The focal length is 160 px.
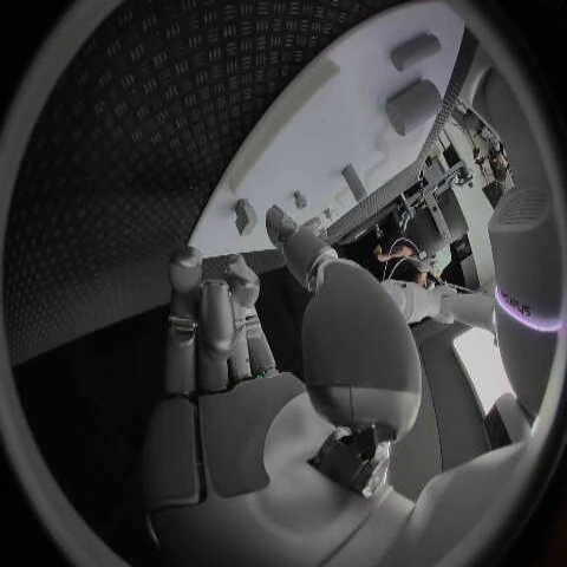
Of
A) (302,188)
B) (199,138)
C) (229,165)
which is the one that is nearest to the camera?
(199,138)

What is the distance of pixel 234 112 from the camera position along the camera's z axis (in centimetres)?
7.4

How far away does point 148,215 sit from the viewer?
97mm

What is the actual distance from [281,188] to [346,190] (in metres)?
0.169

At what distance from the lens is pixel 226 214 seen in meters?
0.149

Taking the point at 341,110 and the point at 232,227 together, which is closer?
the point at 341,110

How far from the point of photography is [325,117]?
0.087 m

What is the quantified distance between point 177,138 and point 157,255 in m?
0.115

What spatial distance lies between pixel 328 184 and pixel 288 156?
93 millimetres

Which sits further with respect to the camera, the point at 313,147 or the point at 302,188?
the point at 302,188

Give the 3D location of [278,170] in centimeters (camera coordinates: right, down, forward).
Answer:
(-0.1, -7.2, 11.7)

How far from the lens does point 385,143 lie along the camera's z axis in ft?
0.516

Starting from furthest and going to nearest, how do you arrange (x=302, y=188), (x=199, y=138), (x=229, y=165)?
(x=302, y=188) > (x=229, y=165) > (x=199, y=138)

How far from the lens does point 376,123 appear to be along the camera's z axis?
11.6 cm

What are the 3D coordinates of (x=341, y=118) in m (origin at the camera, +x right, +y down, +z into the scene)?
(0.049, -0.103, 0.094)

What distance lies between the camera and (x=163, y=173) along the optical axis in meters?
0.080

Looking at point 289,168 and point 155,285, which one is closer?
point 289,168

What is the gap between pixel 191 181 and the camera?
3.93 inches

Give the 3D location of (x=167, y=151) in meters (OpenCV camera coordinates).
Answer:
(-0.068, -0.064, 0.070)

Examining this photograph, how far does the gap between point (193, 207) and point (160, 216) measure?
30mm

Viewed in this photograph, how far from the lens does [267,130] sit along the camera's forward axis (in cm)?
8.6

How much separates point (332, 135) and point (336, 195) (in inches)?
6.29

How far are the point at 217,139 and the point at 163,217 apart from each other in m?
0.071
